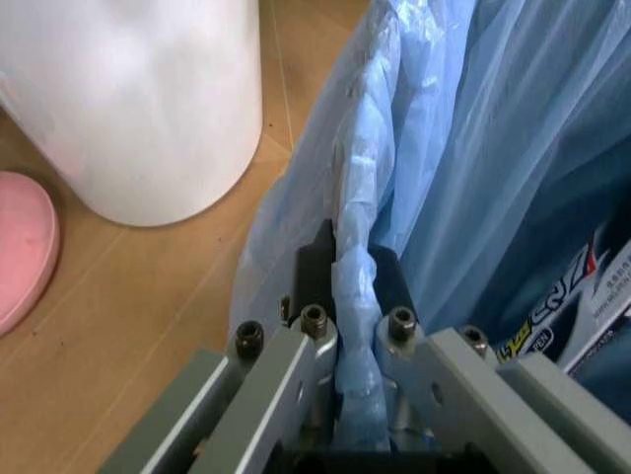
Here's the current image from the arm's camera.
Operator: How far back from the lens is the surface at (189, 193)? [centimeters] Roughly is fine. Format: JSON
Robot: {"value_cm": 47}
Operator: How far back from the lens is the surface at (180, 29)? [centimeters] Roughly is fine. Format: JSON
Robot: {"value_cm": 32}
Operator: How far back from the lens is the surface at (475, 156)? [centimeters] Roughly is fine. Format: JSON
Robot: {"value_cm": 19}
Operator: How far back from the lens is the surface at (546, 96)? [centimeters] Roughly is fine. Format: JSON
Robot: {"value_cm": 17}
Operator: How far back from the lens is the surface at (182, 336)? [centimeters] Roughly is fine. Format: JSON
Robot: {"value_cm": 45}
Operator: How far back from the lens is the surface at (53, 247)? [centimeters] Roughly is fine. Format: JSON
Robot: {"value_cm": 46}
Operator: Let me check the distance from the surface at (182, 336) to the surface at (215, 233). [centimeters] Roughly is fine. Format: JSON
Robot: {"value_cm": 13}
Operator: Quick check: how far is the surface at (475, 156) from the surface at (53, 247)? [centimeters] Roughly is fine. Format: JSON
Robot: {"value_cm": 55}
